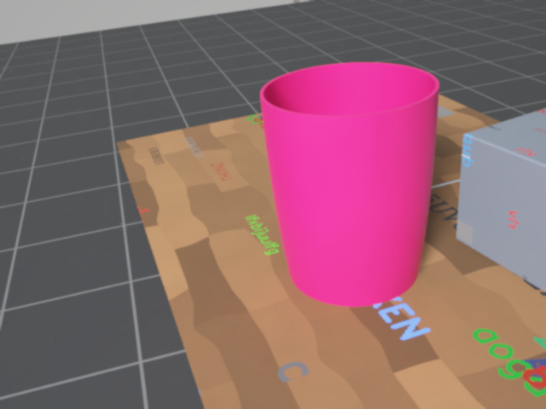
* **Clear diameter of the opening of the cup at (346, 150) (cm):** 7 cm
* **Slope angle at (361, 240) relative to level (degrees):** 86°
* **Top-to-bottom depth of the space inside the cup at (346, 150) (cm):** 8 cm
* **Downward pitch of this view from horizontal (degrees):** 28°
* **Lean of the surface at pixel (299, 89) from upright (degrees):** 0°
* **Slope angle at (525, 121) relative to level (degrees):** 0°
